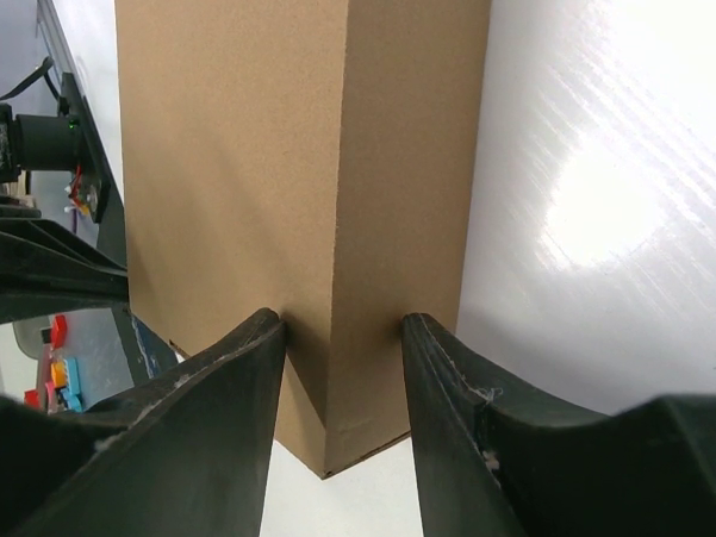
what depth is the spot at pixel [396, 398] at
15.9 centimetres, roughly.
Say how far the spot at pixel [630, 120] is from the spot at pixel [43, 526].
Roughly 14.1 centimetres.
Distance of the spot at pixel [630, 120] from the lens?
Roughly 12.1 centimetres from the viewpoint.
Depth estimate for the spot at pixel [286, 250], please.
It's 14.7 centimetres away.
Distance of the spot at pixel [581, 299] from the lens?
The spot at pixel [581, 299] sits about 13.7 centimetres away.
